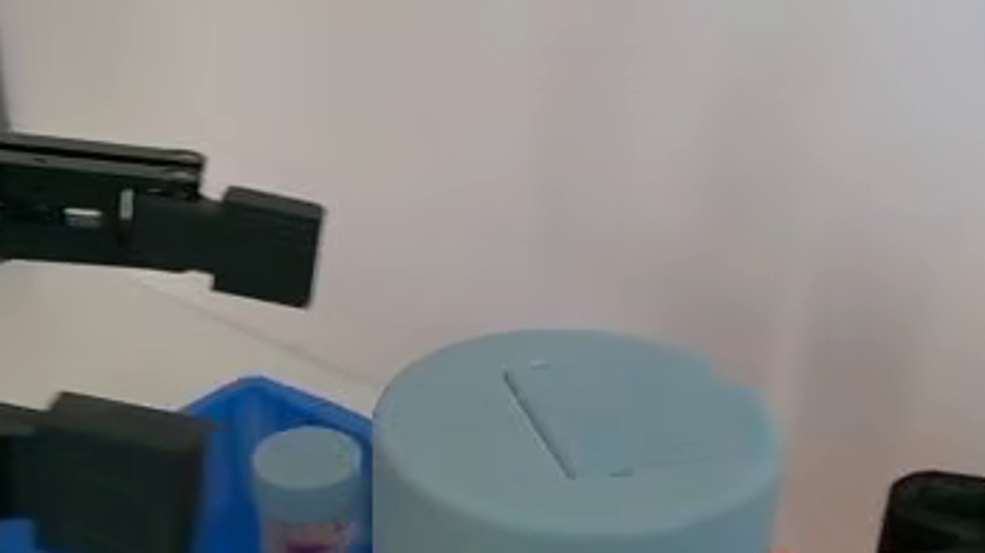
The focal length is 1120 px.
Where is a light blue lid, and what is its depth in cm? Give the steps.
Position in the image: (577, 483)
Edge pixels: (373, 509), (774, 509)
Size in pixels = 774 - 373 = 401 px
Physical size ≈ 4.2 cm
Depth = focal length · physical size / size in pixels = 1120 · 4.2 / 401 = 11.7 cm
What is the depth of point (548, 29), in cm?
55.2
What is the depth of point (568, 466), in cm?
11.3
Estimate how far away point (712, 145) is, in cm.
52.5
